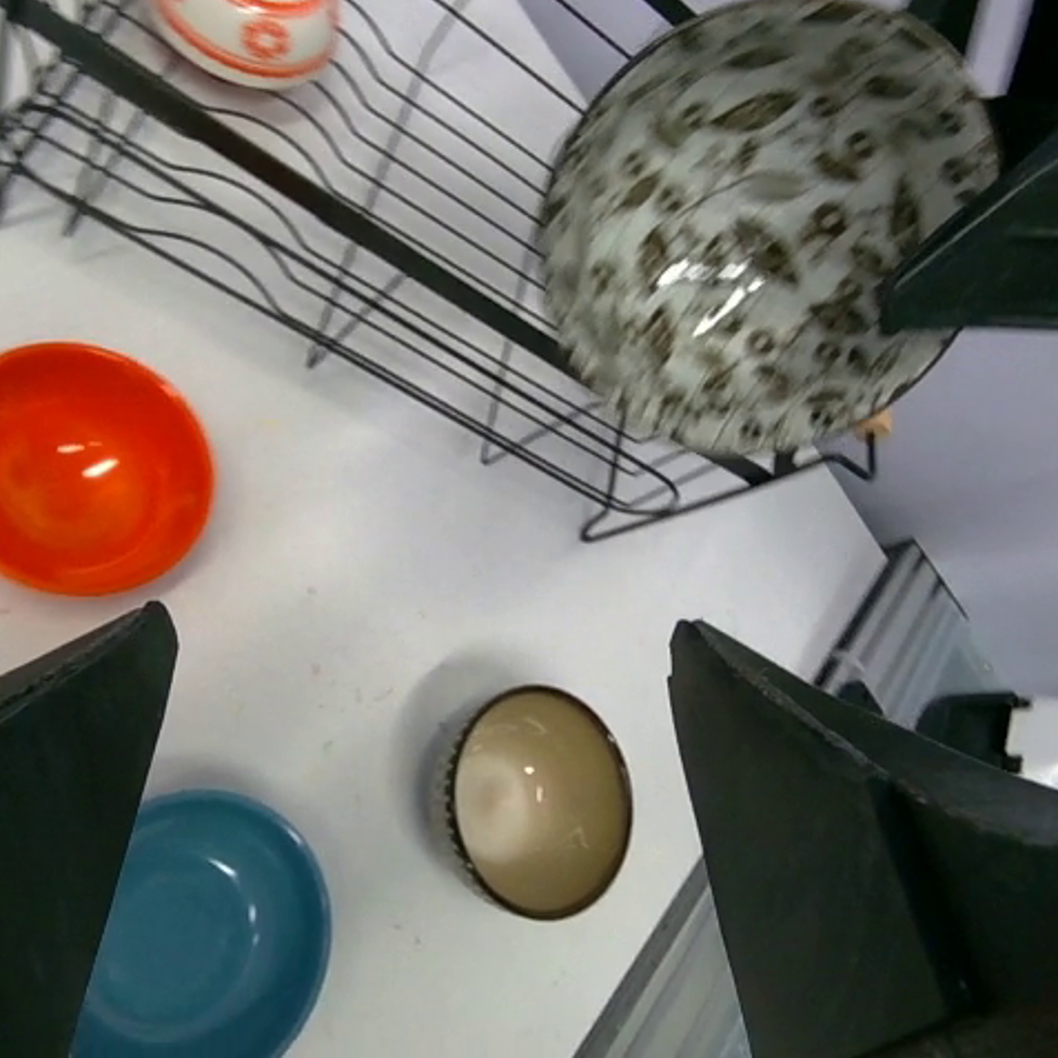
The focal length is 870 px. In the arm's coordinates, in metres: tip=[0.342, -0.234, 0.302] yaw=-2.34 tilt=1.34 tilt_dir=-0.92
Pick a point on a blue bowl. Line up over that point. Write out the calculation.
Blue bowl: pixel (214, 957)
Where the gripper would land: (97, 796)
Gap right in the image ≈ 0.058 m
Gap up in the image ≈ -0.064 m
Image right, in the arm's axes = (cos(yaw), sin(yaw)) = (cos(-2.34), sin(-2.34)) = (-0.696, -0.718)
Image up, in the arm's axes = (-sin(yaw), cos(yaw)) = (0.718, -0.696)
Move = gap right * image right + gap up * image up = 0.058 * (-0.696, -0.718) + (-0.064) * (0.718, -0.696) = (-0.086, 0.003) m
Target = tip + move = (0.342, -0.234) + (-0.086, 0.003) = (0.256, -0.231) m
Length of the move = sqrt((-0.086)^2 + 0.003^2) = 0.086 m
Lined up already (within 0.02 m)? 0.086 >= 0.02, so no
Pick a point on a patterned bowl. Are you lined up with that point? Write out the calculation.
Patterned bowl: pixel (775, 154)
Where the gripper would land: (97, 796)
Gap right in the image ≈ 0.096 m
Gap up in the image ≈ 0.148 m
Image right, in the arm's axes = (cos(yaw), sin(yaw)) = (cos(-2.34), sin(-2.34)) = (-0.696, -0.718)
Image up, in the arm's axes = (-sin(yaw), cos(yaw)) = (0.718, -0.696)
Move = gap right * image right + gap up * image up = 0.096 * (-0.696, -0.718) + 0.148 * (0.718, -0.696) = (0.039, -0.172) m
Target = tip + move = (0.342, -0.234) + (0.039, -0.172) = (0.381, -0.406) m
Length of the move = sqrt(0.039^2 + (-0.172)^2) = 0.176 m
Lined up (within 0.02 m)? 0.176 >= 0.02, so no
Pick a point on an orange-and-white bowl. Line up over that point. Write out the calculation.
Orange-and-white bowl: pixel (258, 38)
Where the gripper would land: (97, 796)
Gap right in the image ≈ 0.003 m
Gap up in the image ≈ 0.397 m
Image right, in the arm's axes = (cos(yaw), sin(yaw)) = (cos(-2.34), sin(-2.34)) = (-0.696, -0.718)
Image up, in the arm's axes = (-sin(yaw), cos(yaw)) = (0.718, -0.696)
Move = gap right * image right + gap up * image up = 0.003 * (-0.696, -0.718) + 0.397 * (0.718, -0.696) = (0.283, -0.278) m
Target = tip + move = (0.342, -0.234) + (0.283, -0.278) = (0.625, -0.512) m
Length of the move = sqrt(0.283^2 + (-0.278)^2) = 0.397 m
Lined up already (within 0.02 m)? 0.397 >= 0.02, so no
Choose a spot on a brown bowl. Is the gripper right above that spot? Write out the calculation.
Brown bowl: pixel (537, 801)
Where the gripper would land: (97, 796)
Gap right in the image ≈ 0.225 m
Gap up in the image ≈ 0.012 m
Image right, in the arm's axes = (cos(yaw), sin(yaw)) = (cos(-2.34), sin(-2.34)) = (-0.696, -0.718)
Image up, in the arm's axes = (-sin(yaw), cos(yaw)) = (0.718, -0.696)
Move = gap right * image right + gap up * image up = 0.225 * (-0.696, -0.718) + 0.012 * (0.718, -0.696) = (-0.148, -0.170) m
Target = tip + move = (0.342, -0.234) + (-0.148, -0.170) = (0.194, -0.404) m
Length of the move = sqrt((-0.148)^2 + (-0.170)^2) = 0.225 m
Lined up (within 0.02 m)? 0.225 >= 0.02, so no
